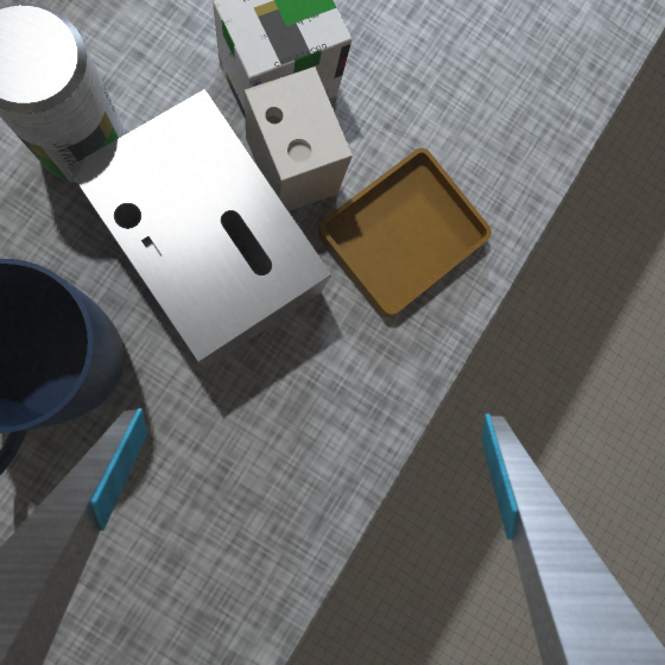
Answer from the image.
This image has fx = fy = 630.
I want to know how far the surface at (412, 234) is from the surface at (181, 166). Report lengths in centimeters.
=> 18
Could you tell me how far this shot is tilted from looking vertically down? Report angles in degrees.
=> 10
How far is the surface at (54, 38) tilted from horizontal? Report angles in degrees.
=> 0
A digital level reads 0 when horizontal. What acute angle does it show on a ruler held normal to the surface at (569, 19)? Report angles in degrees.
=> 90
